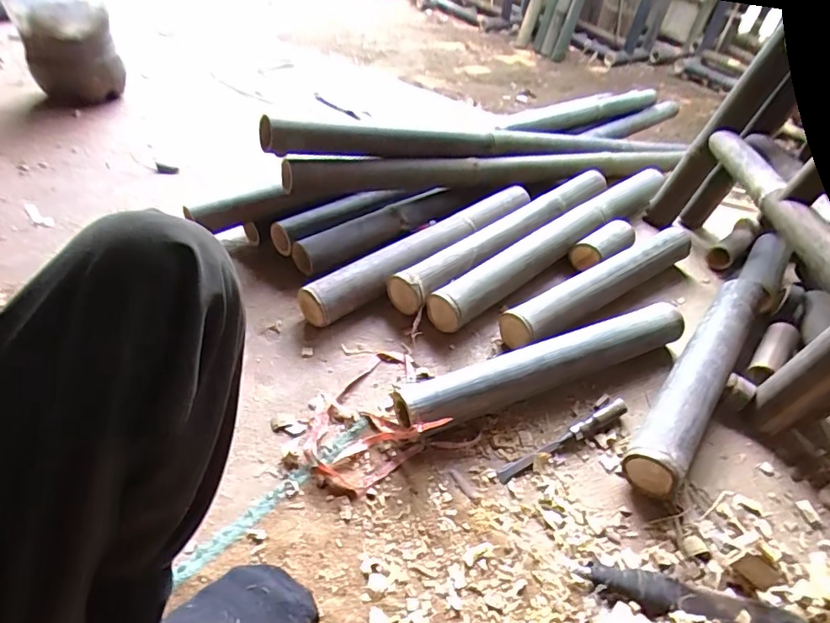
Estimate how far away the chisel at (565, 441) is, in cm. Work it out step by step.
Edge pixels: (498, 481), (625, 404)
Physical span ≈ 22.0 cm
Span in the image = √((625 - 498)² + (481 - 404)²) = 149 px
Focal length ≈ 500 px
Depth = focal length × physical span / span in the image = 500 × 22.0 / 149 = 73.8 cm
